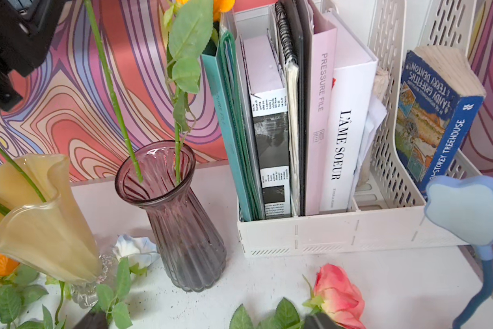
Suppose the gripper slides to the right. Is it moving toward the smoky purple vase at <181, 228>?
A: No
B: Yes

A: No

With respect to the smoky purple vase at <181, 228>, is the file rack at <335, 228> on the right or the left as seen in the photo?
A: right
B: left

A: right

